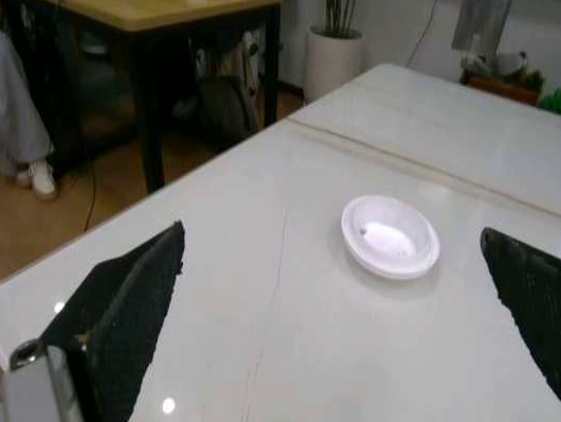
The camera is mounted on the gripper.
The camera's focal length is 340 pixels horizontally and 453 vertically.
Work out how far the round white lid at (390,234) is from the camera's viewpoint.
332 mm
How far off is the point at (66,287) from the round white lid at (390,234)?
286 mm
If you measured straight from the point at (426,327) to the point at (329,22) with a ruler, what would you get?
2265 mm
How far from the camera would you say the point at (426,327) is?
263 mm
The point at (66,287) and the point at (104,166): which is further from the camera?
The point at (104,166)
What's the z-distance of the point at (329,22) from the camera?
2283 mm
Say how far the point at (289,247) is from the point at (104,166).
1937 mm
If I'm looking through this camera, how far away is the point at (235,47)?
2249 mm
